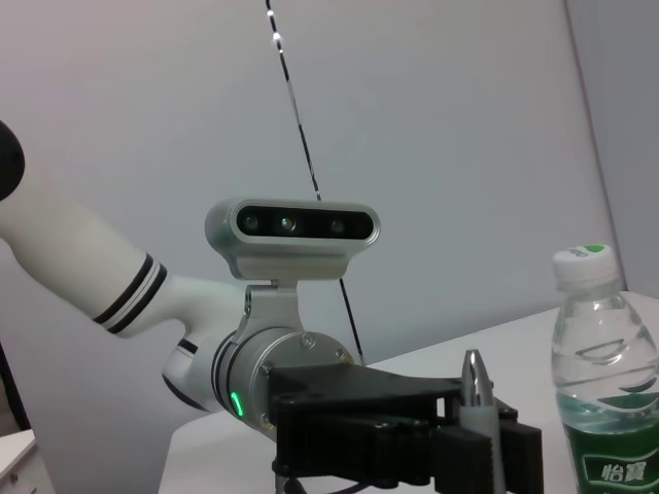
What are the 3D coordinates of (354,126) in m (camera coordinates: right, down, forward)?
(0.023, -0.156, 0.793)

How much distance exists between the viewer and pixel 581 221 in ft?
2.677

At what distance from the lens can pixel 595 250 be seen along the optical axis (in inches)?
13.77

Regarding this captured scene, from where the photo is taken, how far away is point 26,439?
1514 mm

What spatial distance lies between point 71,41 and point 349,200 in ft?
1.245

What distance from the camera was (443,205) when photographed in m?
0.808

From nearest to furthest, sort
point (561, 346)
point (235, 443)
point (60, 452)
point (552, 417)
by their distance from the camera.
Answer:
point (561, 346) → point (552, 417) → point (235, 443) → point (60, 452)

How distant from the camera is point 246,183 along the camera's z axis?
78.5 cm

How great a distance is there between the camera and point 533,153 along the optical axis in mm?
804

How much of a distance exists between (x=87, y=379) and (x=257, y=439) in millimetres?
241

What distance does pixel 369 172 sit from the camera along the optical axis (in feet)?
2.625

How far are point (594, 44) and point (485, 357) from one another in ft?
1.280

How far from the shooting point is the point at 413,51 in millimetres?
783

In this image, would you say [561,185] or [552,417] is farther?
[561,185]

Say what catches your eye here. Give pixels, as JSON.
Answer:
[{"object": "pen", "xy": [474, 395]}]

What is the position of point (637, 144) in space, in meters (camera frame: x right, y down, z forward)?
(0.343, -0.118, 0.717)

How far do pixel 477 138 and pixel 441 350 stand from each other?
27.3 centimetres

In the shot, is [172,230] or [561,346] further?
[172,230]
